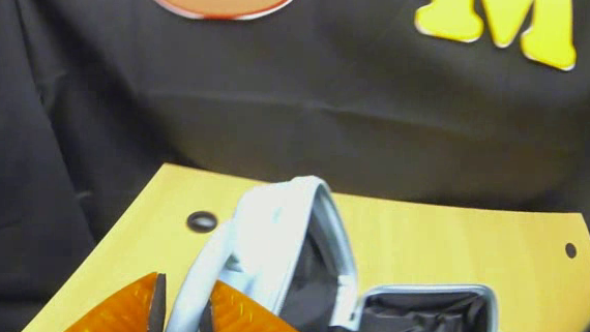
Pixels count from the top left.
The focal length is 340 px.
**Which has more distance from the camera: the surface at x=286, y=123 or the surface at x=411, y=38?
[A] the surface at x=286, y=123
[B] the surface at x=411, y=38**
[A] the surface at x=286, y=123

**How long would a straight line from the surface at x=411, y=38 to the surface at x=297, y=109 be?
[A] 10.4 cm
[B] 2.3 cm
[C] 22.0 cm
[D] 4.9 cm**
[C] 22.0 cm

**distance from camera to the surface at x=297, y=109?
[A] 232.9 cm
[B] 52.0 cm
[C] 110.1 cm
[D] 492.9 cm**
[B] 52.0 cm

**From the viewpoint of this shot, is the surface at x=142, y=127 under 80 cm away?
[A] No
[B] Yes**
[B] Yes

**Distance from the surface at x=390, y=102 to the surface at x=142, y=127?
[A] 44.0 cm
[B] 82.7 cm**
[A] 44.0 cm

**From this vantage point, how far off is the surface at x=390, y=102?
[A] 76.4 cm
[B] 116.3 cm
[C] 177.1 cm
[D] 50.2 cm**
[D] 50.2 cm

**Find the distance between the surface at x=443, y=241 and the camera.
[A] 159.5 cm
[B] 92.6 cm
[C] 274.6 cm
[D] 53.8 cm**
[D] 53.8 cm

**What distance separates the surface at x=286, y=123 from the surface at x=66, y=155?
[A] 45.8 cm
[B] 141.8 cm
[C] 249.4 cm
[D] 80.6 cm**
[A] 45.8 cm

